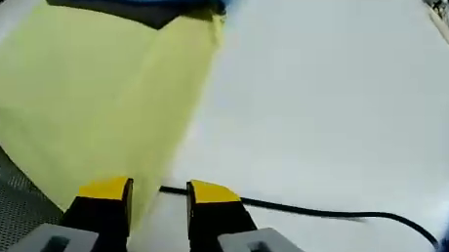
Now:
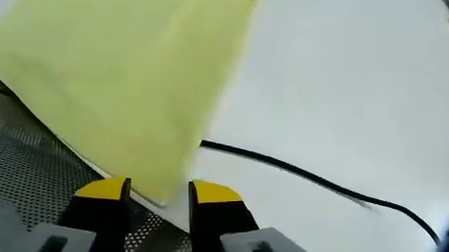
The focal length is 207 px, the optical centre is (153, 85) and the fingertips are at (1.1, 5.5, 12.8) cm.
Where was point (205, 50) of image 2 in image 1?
[165, 99]
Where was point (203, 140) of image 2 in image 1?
[162, 186]
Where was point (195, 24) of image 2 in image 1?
[157, 73]
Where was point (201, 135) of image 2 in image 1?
[159, 181]
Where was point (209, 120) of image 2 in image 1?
[168, 167]
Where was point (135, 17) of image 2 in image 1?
[101, 69]
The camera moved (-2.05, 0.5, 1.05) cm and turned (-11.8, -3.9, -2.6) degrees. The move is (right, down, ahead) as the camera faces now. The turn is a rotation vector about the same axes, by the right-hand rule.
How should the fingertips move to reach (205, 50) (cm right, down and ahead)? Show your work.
Same point in image 1: (165, 99)
Lens distortion: too large to triangulate
Estimated depth ≈ 16.7 cm
Right of the camera ≈ 4.4 cm
Down from the camera ≈ -3.0 cm
Offset = (right, down, depth) − fingertips = (4.4, -3.0, 16.7) − (1.1, 5.5, 12.8) = (3.3, -8.5, 3.9) cm
Between the fingers? no
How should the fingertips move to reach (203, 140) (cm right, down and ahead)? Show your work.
Same point in image 1: (162, 186)
Lens distortion: too large to triangulate
Estimated depth ≈ 13.7 cm
Right of the camera ≈ 3.5 cm
Down from the camera ≈ 3.8 cm
Offset = (right, down, depth) − fingertips = (3.5, 3.8, 13.7) − (1.1, 5.5, 12.8) = (2.4, -1.7, 0.9) cm
Between the fingers? maybe
